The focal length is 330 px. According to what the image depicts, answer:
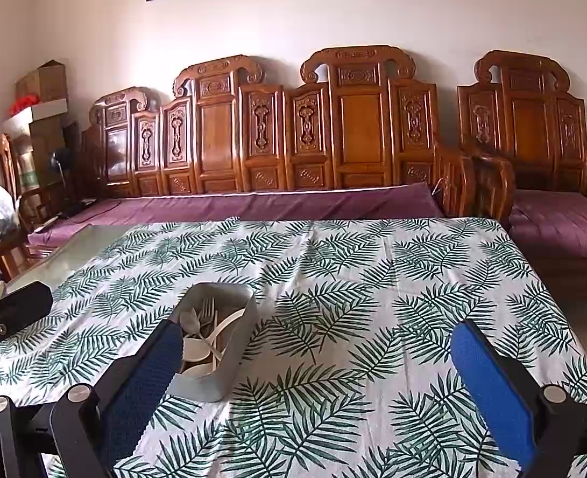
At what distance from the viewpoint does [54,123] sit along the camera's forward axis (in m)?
1.650

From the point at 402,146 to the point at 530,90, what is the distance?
699 millimetres

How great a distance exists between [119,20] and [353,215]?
5.895 ft

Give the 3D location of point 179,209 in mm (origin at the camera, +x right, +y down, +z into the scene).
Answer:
(-513, -131, 1433)

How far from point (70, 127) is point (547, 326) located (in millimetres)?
2548

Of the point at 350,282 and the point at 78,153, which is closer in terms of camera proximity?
the point at 350,282

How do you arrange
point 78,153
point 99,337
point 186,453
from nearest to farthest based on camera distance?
point 186,453 → point 99,337 → point 78,153

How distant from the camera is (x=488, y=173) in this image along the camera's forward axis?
3.065 ft

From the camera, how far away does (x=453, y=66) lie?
1.230 metres

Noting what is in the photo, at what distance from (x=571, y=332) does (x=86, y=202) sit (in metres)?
2.223

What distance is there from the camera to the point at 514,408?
65mm

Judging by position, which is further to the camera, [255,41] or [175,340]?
[255,41]

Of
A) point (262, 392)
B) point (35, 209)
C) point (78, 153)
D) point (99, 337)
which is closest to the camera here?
point (262, 392)

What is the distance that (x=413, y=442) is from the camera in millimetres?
303

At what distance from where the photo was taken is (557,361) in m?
0.340

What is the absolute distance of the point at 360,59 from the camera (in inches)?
50.90

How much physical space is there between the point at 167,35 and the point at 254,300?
165.3 cm

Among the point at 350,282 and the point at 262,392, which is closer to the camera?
the point at 262,392

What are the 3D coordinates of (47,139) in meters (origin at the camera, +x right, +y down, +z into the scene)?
(-1.575, -0.607, 1.604)

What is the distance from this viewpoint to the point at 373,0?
119.2cm

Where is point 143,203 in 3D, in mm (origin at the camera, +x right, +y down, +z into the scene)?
(-786, -181, 1609)

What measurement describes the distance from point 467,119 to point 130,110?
178.1cm

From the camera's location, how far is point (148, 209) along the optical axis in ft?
4.935
